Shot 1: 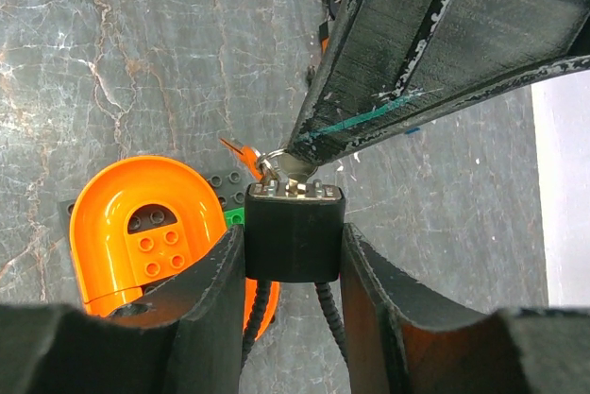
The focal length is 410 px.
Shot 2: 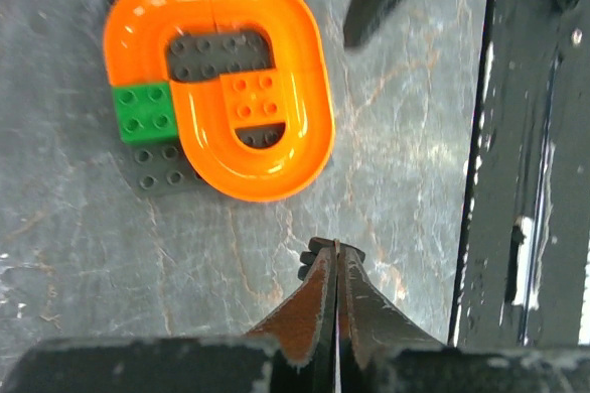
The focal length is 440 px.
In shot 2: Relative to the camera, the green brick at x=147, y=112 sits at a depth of 9.9 inches.
